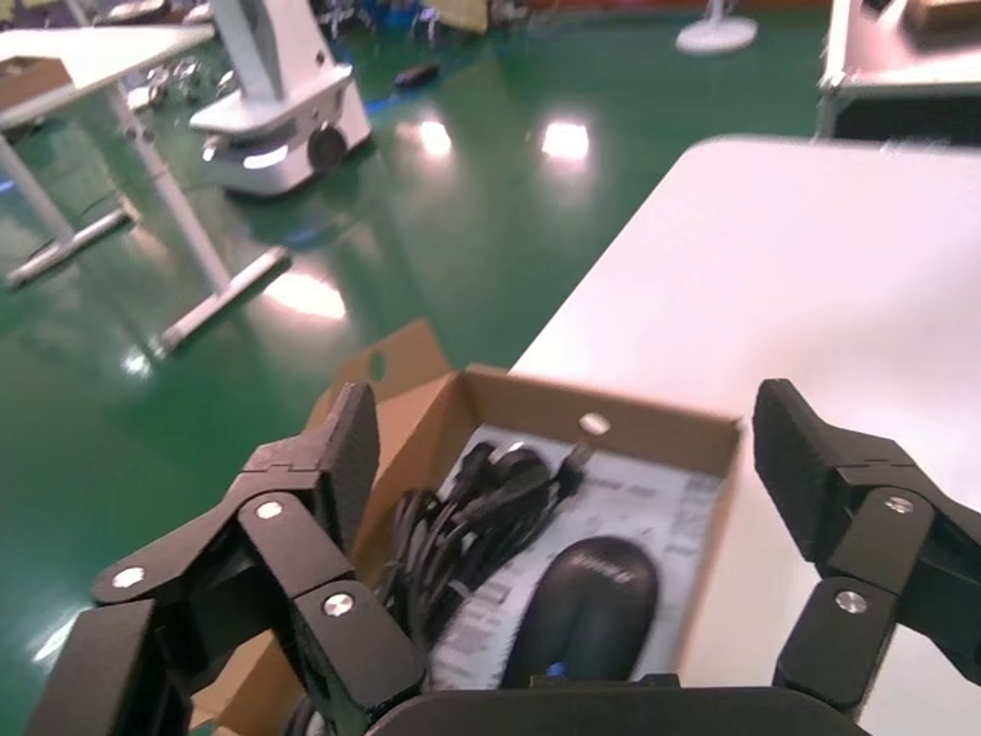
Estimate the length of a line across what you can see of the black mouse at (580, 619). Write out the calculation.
Real size: about 5.6 cm
Edge pixels: (529, 602), (643, 640)
Apparent size = sqrt((643 - 529)^2 + (640 - 602)^2) = 120 px
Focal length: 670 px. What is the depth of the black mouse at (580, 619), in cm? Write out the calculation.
Depth = focal length * real size / apparent size = 670 * 5.6 / 120 = 31.3 cm
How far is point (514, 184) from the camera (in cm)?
228.8
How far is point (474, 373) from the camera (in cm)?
42.2
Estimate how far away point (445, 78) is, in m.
3.046
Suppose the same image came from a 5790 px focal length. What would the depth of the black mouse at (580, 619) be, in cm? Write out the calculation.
Depth = focal length * real size / apparent size = 5790 * 5.6 / 120 = 270.2 cm
